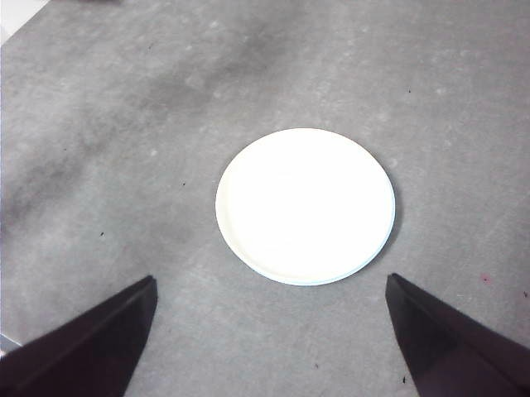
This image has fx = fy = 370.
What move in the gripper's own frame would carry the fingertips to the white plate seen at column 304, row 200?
Right: 4.0 cm / down: 9.8 cm / forward: 32.3 cm
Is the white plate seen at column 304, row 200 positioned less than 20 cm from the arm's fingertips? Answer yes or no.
No
